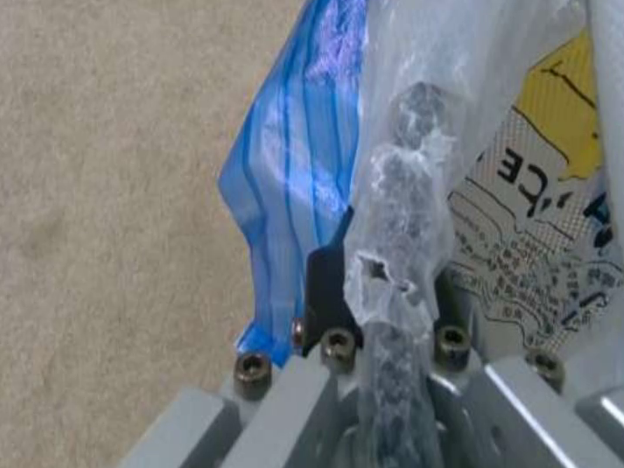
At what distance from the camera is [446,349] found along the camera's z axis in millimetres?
100

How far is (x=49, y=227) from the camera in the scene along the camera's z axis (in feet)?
1.46

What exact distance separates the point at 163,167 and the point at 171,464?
0.45 m

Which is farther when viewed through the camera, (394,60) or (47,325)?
(47,325)

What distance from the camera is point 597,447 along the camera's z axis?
0.07m

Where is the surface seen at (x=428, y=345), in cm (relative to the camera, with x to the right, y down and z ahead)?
(2.8, 2.0, 10.2)

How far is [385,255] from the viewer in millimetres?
107

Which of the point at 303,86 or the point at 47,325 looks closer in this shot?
the point at 303,86

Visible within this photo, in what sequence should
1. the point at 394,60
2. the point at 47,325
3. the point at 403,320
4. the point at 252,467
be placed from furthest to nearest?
the point at 47,325 > the point at 394,60 > the point at 403,320 > the point at 252,467

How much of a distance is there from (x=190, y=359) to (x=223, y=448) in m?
0.36

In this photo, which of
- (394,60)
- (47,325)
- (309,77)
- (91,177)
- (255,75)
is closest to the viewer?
(394,60)

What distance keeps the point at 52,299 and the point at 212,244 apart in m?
0.16

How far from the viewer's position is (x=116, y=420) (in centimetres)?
39.5

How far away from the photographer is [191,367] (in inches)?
16.57

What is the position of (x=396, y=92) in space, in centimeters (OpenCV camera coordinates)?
(2.3, -2.9, 11.8)

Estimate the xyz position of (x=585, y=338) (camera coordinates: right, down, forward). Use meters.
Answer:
(0.159, 0.046, 0.239)

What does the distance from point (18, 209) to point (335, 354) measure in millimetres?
465

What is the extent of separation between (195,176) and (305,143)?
0.36 metres

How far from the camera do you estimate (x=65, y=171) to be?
469mm

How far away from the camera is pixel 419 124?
0.11 metres

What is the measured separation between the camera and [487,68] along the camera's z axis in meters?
0.12

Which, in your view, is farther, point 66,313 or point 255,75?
point 255,75

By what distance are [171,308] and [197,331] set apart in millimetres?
33
